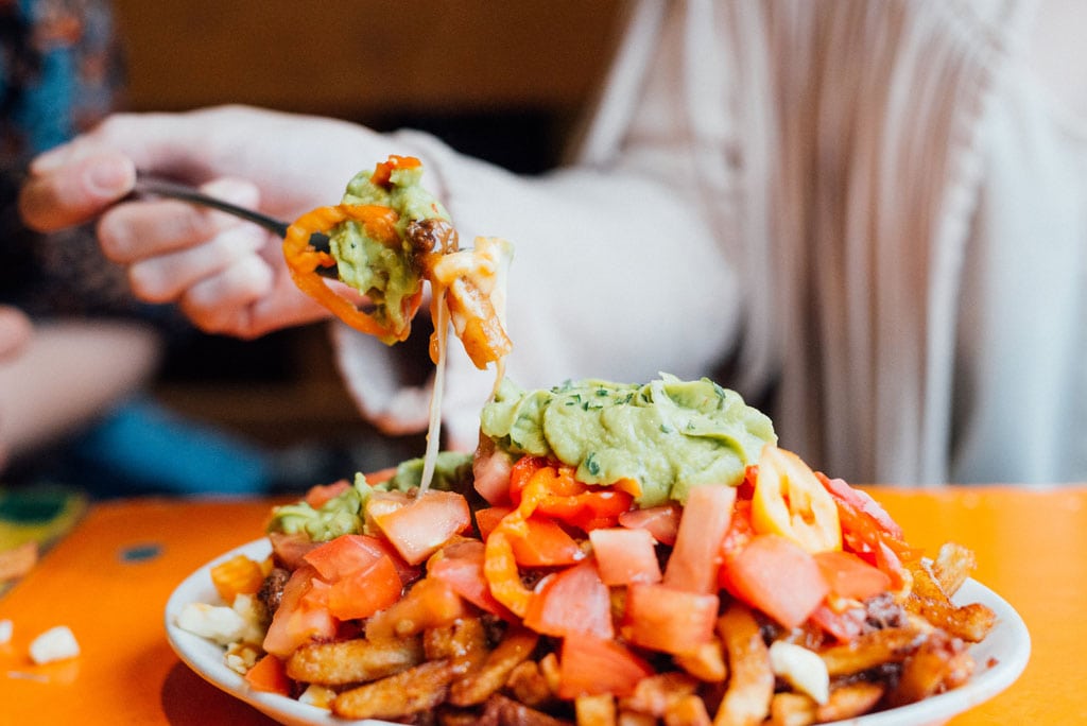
Between the diced tomato at (700, 539) and the fork, the nearer to the camera turns out to be the diced tomato.
In the real scene, the diced tomato at (700, 539) and the golden french fry at (354, 660) are separated by four inches, point to point.
Judging from the image, the guacamole at (635, 433) is about three inches long.
The estimate for the length of the diced tomato at (700, 539) is one inch.
Measured from the camera, the golden french fry at (354, 660) is seventeen inches away.
